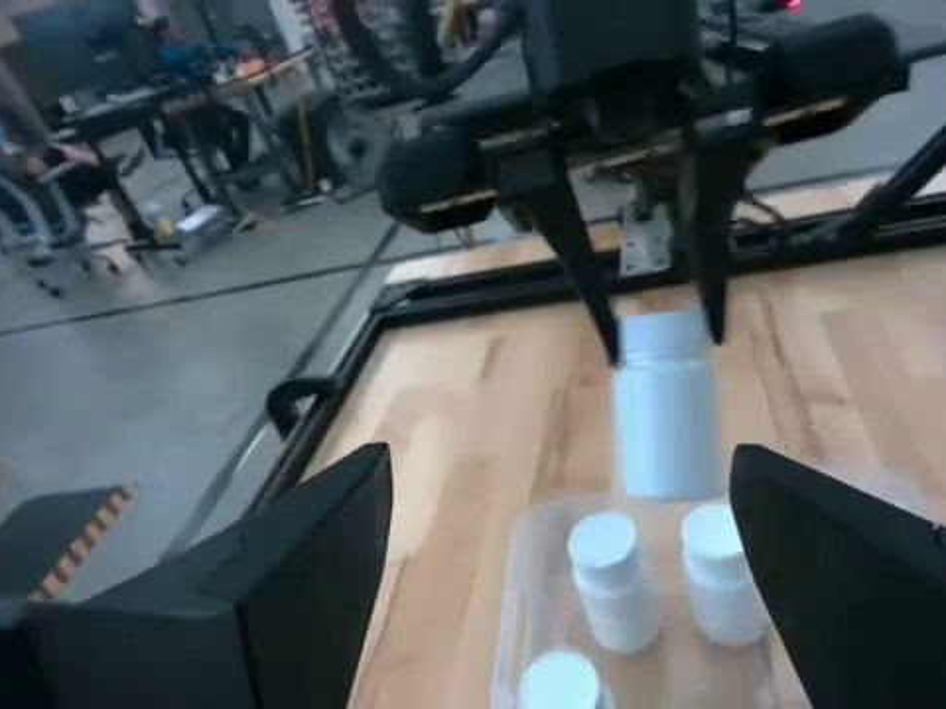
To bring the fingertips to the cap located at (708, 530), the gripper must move 90 mm to the right, 132 mm down and 172 mm forward.
